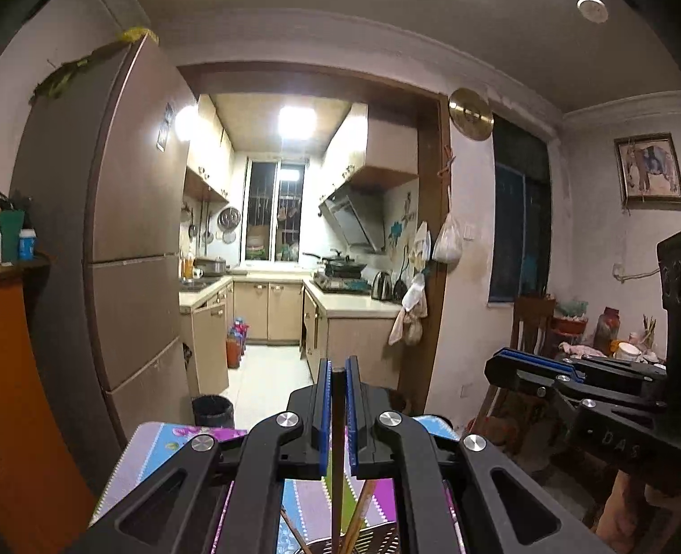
Question: Along the viewing direction, how far away is point (235, 305)? Roughly is fine. Reply in plain English.
Answer: About 2.9 m from the camera.

Question: Seen from the camera, which is farther off, point (167, 404) or point (484, 118)? Reply in plain English.
Answer: That would be point (484, 118).

Question: Point (388, 106) and point (294, 336): which of them is farther from the lens? Reply in plain English.
Answer: I'd go with point (294, 336).

Question: So which is further, point (544, 317) or point (510, 354)? Reply in plain English.
Answer: Point (544, 317) is the farther one.

